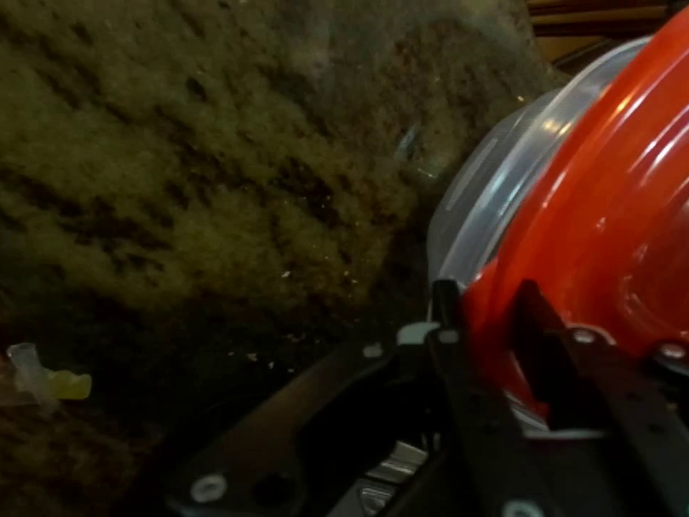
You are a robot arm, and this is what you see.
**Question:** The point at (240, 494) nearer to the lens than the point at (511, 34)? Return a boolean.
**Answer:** True

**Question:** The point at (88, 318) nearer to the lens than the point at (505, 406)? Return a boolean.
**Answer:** False

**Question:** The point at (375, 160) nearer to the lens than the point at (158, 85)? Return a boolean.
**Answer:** False

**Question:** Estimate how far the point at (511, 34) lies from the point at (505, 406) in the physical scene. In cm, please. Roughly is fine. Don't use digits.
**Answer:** Twenty-one centimetres.

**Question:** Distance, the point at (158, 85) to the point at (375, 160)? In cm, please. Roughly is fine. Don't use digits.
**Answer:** Ten centimetres.

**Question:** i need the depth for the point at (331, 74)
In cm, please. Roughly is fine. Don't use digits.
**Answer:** Twenty-three centimetres.

